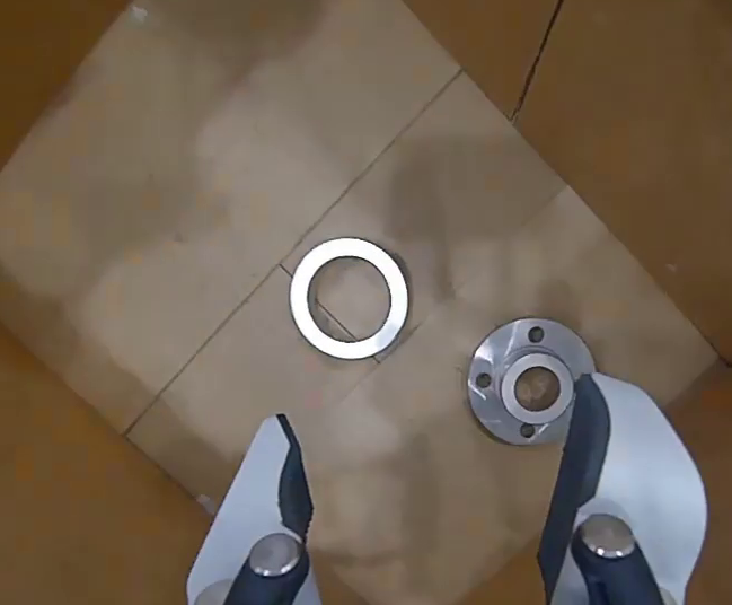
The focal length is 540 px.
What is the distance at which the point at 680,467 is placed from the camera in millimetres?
87

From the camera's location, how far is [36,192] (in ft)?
0.901

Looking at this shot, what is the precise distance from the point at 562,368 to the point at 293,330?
0.408 ft

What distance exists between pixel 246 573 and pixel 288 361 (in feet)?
0.589

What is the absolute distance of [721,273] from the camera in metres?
0.176

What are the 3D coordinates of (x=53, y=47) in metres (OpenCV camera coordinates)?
(-0.123, -0.099, 0.250)

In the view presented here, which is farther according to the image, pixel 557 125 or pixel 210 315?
pixel 210 315

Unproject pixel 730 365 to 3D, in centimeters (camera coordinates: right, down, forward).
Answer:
(16.4, 2.8, 22.6)

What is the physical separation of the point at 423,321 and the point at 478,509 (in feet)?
0.314

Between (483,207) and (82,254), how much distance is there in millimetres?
182

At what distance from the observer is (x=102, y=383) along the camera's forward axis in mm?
277

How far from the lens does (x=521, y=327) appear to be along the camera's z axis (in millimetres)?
243

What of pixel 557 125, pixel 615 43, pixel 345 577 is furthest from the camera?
pixel 345 577

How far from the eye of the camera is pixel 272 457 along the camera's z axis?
0.328 ft

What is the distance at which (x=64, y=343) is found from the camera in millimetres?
278

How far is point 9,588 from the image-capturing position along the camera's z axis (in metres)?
0.174

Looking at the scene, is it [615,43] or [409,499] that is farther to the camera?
[409,499]

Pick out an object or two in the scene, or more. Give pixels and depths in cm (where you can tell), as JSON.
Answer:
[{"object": "flat ring", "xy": [349, 295]}, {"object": "flange", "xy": [531, 382], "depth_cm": 24.4}]
